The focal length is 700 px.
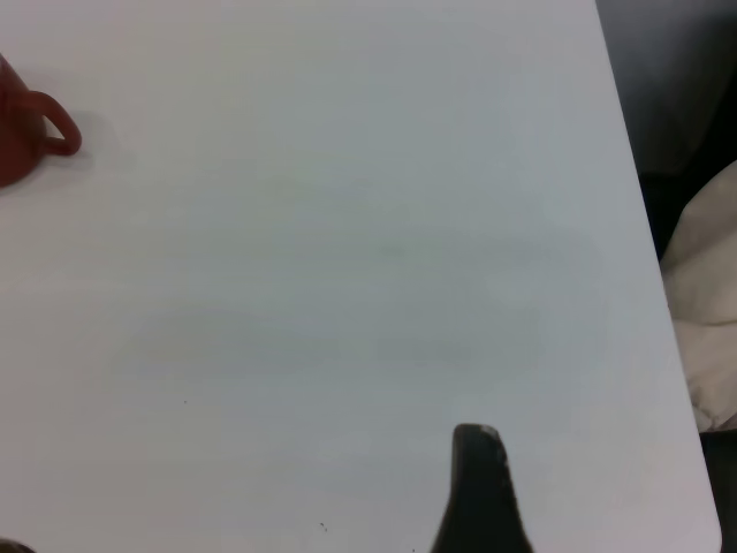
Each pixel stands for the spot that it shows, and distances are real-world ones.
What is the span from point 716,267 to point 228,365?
0.46m

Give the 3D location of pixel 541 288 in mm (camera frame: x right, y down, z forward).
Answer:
(129, 4, 505)

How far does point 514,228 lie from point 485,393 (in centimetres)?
13.6

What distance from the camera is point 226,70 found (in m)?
0.60

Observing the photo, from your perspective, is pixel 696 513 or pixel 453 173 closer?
pixel 696 513

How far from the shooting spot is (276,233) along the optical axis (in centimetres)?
52.3

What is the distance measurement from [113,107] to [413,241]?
0.899 ft

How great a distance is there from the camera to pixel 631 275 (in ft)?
1.68

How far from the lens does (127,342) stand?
0.48 meters

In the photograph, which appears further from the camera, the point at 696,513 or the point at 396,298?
the point at 396,298

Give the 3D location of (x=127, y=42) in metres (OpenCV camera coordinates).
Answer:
(-0.205, -0.211, 0.618)

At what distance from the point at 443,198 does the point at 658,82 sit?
68.8 cm

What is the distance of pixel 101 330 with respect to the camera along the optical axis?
18.93 inches

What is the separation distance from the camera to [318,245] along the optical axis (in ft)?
1.70

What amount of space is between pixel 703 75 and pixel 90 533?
1016mm

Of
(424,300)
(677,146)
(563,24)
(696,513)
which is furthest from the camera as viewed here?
(677,146)

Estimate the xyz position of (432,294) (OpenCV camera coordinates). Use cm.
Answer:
(5.0, 0.8, 50.0)

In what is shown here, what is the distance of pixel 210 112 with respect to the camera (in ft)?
1.90

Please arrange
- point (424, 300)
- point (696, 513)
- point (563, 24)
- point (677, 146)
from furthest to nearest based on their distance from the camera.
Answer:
1. point (677, 146)
2. point (563, 24)
3. point (424, 300)
4. point (696, 513)

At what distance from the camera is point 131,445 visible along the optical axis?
44.2 centimetres

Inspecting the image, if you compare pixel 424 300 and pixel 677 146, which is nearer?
pixel 424 300

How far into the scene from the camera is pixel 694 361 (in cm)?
63.9

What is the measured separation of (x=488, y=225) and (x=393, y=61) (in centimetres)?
18.5
